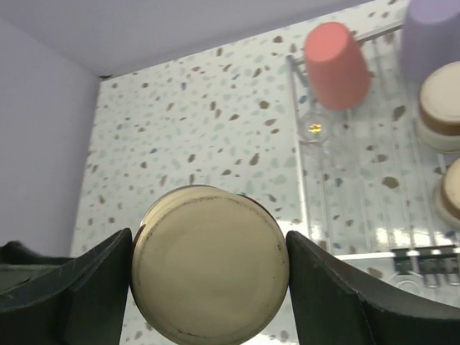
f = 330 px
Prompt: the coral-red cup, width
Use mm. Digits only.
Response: 68

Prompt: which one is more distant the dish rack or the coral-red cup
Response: dish rack

